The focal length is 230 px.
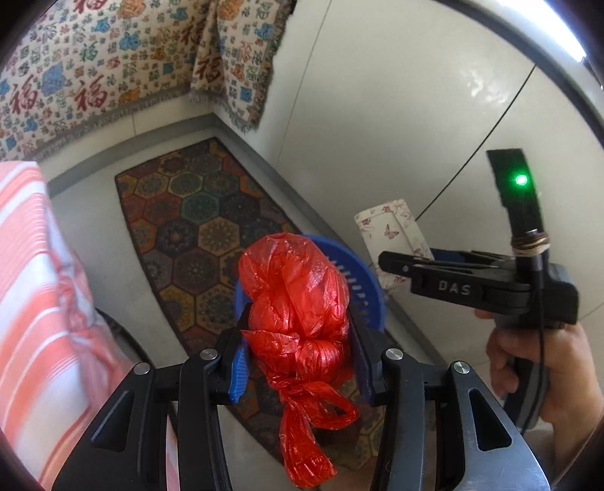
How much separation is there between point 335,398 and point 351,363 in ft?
0.068

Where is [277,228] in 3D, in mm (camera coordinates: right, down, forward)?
(-69, -61, 760)

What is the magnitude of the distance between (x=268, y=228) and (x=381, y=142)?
45.6 centimetres

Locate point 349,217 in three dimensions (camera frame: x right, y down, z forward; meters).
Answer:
(0.126, -0.075, 0.564)

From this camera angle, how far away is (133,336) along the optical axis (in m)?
0.471

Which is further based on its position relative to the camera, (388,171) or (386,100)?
(388,171)

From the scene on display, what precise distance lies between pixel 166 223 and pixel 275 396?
60.4 cm

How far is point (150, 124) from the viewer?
0.659 metres

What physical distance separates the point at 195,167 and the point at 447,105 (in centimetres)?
84.5

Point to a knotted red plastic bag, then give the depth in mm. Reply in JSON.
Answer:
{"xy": [295, 302], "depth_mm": 103}

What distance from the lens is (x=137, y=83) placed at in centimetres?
48.0

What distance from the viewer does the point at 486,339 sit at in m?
0.365

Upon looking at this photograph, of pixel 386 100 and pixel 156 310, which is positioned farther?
pixel 156 310

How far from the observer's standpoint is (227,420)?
1.374 feet

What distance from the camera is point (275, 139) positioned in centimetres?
65.2

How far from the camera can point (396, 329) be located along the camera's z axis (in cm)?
56.2

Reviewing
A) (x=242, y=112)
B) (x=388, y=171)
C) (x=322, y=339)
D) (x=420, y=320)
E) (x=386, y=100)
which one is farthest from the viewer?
(x=242, y=112)

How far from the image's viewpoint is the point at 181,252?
63.3cm
